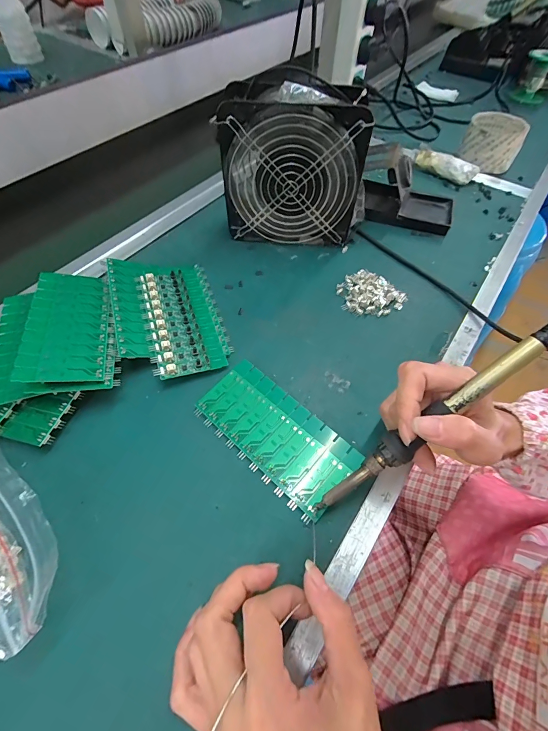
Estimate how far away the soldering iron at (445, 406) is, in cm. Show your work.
Opposite edges: (317, 504), (547, 344)
Physical span across the view ≈ 18.0 cm
Span in pixels = √((547 - 317)² + (504 - 344)²) = 280 px
Focal length ≈ 330 px
Depth = focal length × physical span / span in pixels = 330 × 18.0 / 280 = 21.2 cm
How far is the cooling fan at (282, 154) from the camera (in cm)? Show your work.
Opposite edges: (292, 63), (292, 244)
Physical span across the view ≈ 20.4 cm
Span in pixels = 244 - 63 = 181 px
Depth = focal length × physical span / span in pixels = 330 × 20.4 / 181 = 37.2 cm
